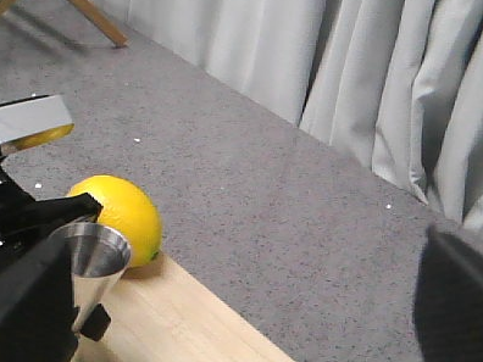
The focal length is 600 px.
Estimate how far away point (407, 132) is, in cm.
69.4
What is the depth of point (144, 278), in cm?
48.4
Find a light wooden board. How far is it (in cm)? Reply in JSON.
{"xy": [178, 356], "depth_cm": 42.6}
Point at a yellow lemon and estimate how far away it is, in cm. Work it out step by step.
Pixel: (129, 212)
Edge pixels: (92, 177), (157, 253)
Size in pixels = sqrt((157 - 92)^2 + (253 - 177)^2) = 100 px
Actual size ≈ 8.0 cm
Distance from the camera = focal length * actual size / size in pixels = 600 * 8.0 / 100 = 48.0 cm
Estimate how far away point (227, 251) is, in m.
0.56
